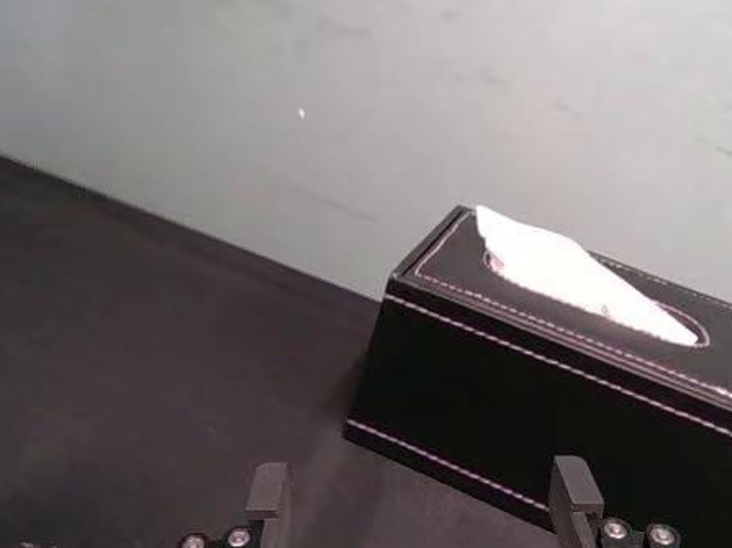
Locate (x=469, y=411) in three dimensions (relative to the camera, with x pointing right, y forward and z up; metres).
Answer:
(0.047, 0.292, -0.063)

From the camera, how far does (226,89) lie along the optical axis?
0.732 m

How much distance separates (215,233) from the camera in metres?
0.805

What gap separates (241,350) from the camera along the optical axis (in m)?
0.369

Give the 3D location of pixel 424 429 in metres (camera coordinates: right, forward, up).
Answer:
(0.028, 0.304, -0.074)

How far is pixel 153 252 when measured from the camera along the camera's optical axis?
44.3 centimetres

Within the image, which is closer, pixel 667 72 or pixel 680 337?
pixel 680 337

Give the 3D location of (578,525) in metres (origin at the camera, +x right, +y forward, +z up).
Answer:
(0.052, 0.156, -0.062)

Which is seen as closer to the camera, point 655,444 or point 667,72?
point 655,444

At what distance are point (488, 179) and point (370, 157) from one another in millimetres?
129

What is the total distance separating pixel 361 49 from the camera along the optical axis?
2.173 feet

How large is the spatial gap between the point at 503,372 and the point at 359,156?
46.2 centimetres

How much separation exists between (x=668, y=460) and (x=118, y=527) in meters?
0.223

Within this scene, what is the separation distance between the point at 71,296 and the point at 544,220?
45.3 centimetres

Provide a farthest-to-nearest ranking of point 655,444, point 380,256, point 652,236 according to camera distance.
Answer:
point 380,256
point 652,236
point 655,444

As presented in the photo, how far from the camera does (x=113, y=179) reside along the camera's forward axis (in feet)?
2.729

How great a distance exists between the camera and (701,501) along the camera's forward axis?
26.4cm

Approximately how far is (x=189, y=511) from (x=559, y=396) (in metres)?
0.161

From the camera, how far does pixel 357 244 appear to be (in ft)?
2.425

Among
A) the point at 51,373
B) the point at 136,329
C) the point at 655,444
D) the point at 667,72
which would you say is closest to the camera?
the point at 655,444

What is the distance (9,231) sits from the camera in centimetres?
42.5

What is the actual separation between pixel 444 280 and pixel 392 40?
0.429 metres

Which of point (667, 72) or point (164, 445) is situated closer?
point (164, 445)
